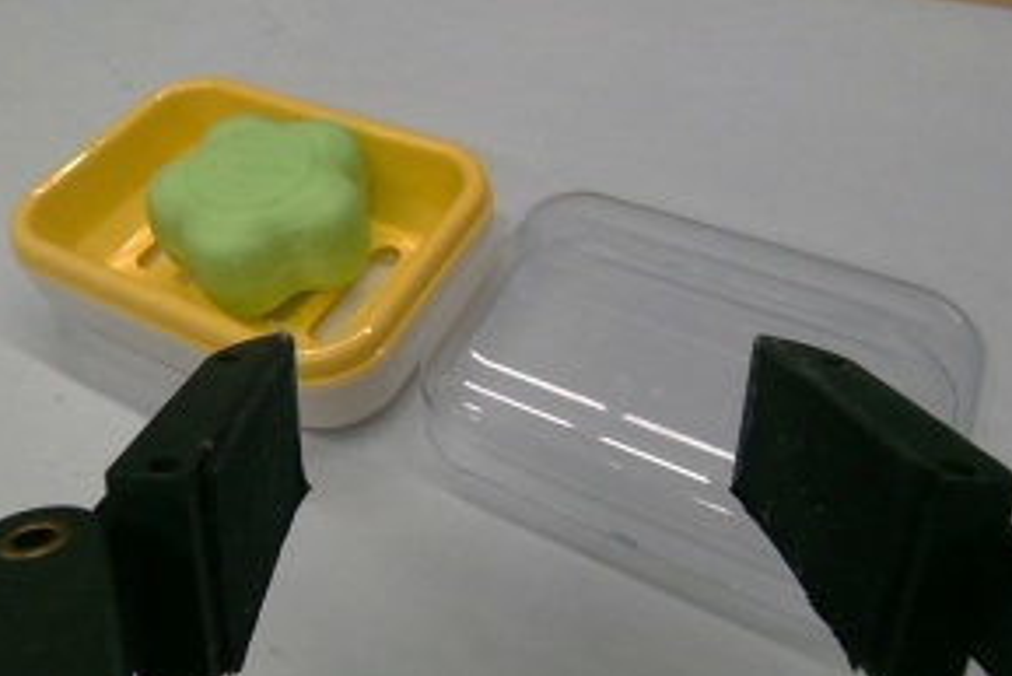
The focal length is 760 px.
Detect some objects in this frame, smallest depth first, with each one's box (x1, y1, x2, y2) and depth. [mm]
green flower-shaped soap: [147, 116, 371, 319], 203 mm
clear plastic lid: [424, 196, 984, 662], 214 mm
yellow soap dish: [11, 77, 494, 427], 242 mm

